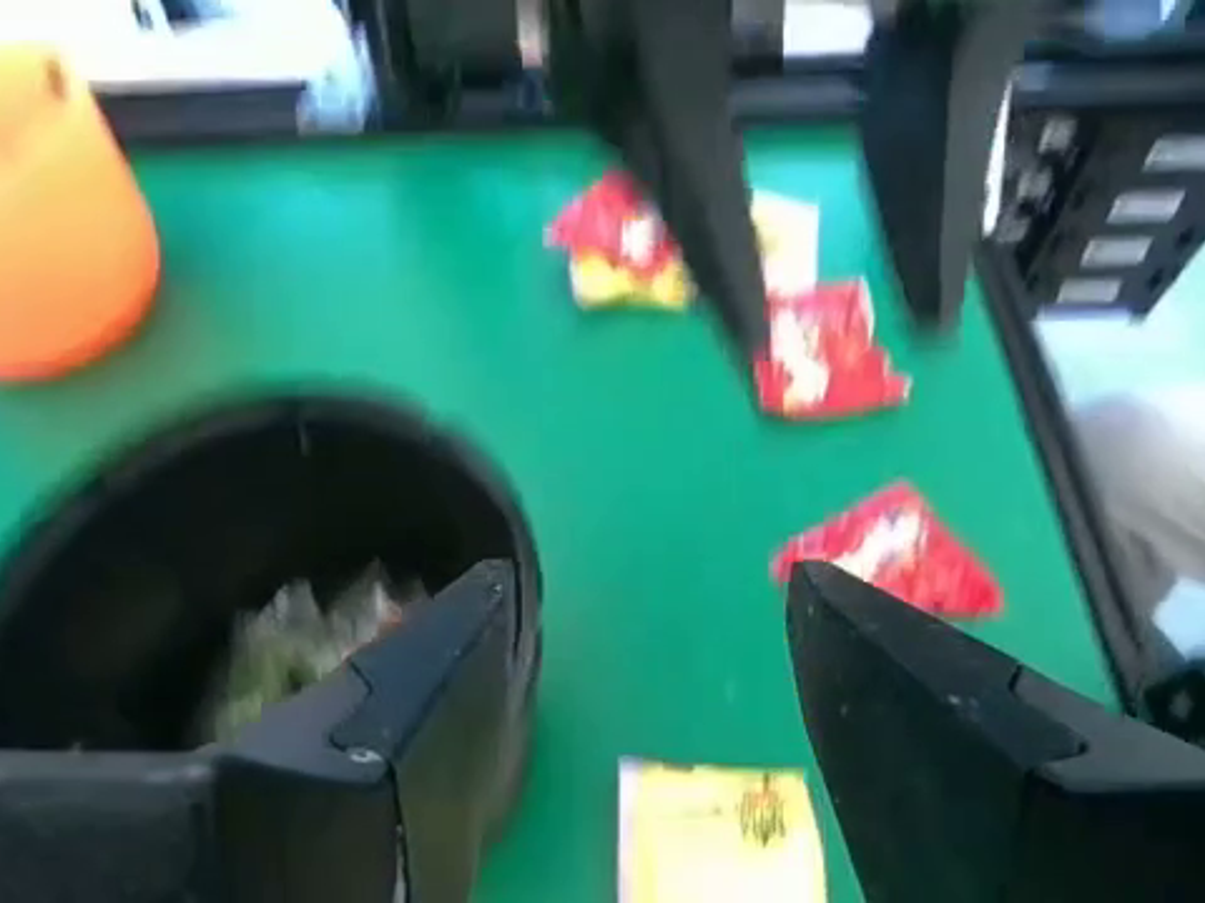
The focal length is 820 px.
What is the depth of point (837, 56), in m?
0.57
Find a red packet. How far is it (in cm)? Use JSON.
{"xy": [884, 540], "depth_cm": 36.9}
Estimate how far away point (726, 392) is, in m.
0.43
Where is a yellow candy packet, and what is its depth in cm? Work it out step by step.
Location: (719, 823)
Endpoints: (621, 831), (817, 831)
Size in pixels = 817 − 621 = 196 px
Real size ≈ 7.4 cm
Distance from the camera = focal length × real size ÷ size in pixels = 820 × 7.4 ÷ 196 = 31.0 cm
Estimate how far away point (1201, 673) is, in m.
0.29
